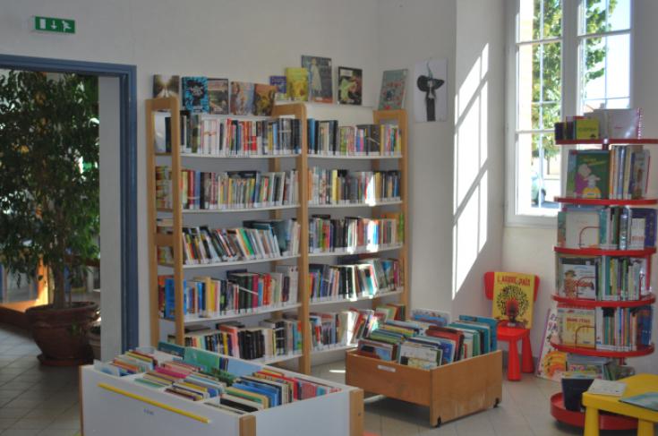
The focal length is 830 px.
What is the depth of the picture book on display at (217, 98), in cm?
620.3
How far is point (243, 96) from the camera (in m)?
6.348
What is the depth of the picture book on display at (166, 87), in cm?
593.4
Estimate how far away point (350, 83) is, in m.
7.156
